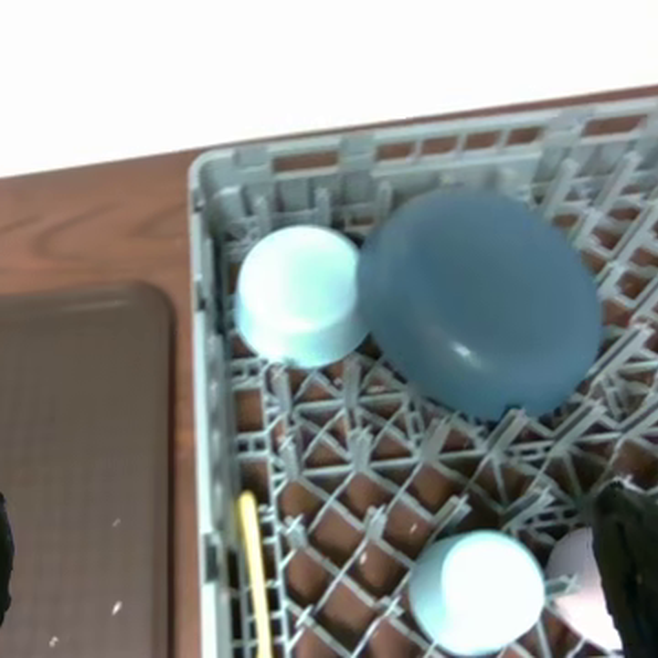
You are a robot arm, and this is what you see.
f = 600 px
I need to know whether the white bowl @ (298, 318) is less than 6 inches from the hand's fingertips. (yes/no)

no

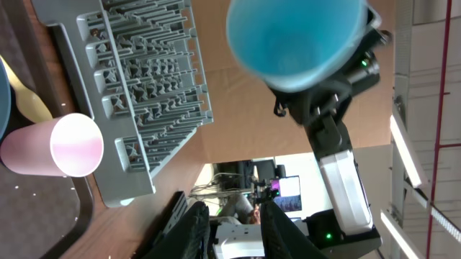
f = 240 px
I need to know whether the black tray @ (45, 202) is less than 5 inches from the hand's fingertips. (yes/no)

no

